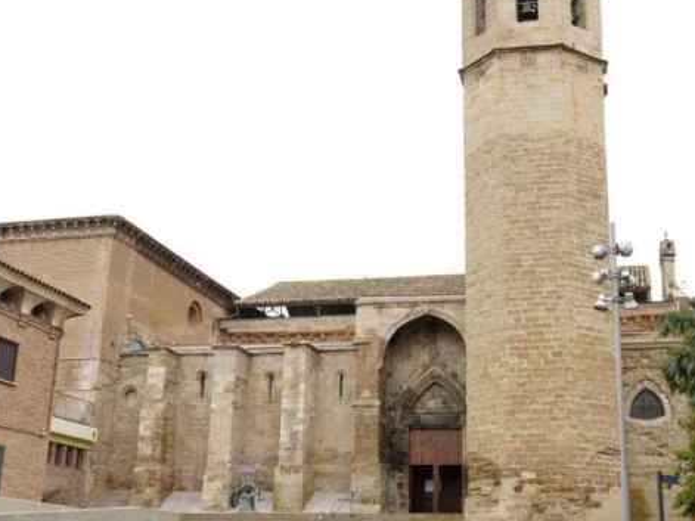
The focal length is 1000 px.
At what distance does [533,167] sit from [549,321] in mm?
4570

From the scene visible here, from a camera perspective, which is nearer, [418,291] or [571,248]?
[571,248]

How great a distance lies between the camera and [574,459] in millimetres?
26793

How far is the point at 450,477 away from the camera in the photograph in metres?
33.9

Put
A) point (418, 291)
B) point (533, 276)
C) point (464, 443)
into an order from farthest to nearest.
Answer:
point (418, 291), point (464, 443), point (533, 276)

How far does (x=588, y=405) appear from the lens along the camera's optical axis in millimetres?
27405

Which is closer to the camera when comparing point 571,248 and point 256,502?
point 571,248

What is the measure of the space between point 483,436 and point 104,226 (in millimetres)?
18371

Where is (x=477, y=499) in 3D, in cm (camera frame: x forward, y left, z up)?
(2760, -360, -659)

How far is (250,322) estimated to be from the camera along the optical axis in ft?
140

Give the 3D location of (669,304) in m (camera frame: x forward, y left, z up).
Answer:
(38.99, -12.75, -1.75)

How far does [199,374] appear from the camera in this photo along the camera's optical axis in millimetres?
36270

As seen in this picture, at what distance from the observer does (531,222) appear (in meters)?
28.5

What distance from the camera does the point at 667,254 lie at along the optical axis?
43.3 m

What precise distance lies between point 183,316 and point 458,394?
48.6ft

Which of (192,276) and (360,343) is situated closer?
(360,343)

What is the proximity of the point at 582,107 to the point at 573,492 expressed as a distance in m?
11.2

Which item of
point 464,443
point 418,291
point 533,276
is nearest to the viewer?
point 533,276

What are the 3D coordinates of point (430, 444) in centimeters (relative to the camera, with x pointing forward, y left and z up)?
(3397, -283, -624)

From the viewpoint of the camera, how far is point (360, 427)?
33.0 meters

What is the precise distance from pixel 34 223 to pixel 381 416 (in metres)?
16.6

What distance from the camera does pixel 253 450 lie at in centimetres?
3476

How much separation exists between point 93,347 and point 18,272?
12.1 m
